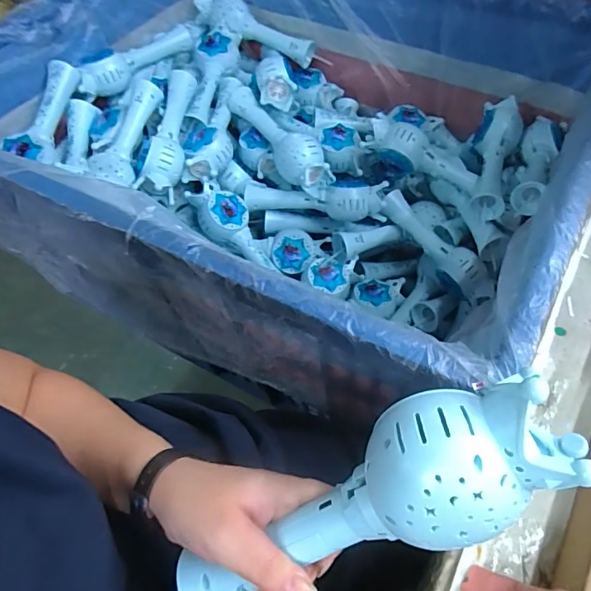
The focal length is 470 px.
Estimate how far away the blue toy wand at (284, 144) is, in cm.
79.4
